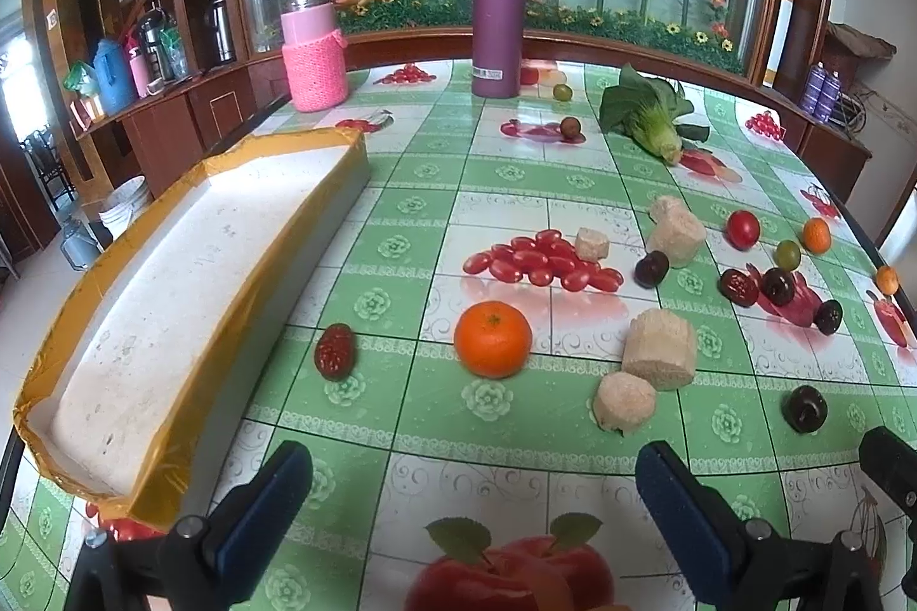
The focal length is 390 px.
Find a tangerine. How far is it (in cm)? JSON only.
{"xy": [493, 339], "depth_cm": 16.6}
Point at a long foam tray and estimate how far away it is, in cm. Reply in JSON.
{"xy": [181, 301], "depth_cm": 21.2}
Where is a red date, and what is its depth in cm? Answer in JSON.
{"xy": [334, 349], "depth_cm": 17.5}
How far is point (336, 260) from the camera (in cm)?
23.2
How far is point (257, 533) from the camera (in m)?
0.07
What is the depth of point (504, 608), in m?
0.12
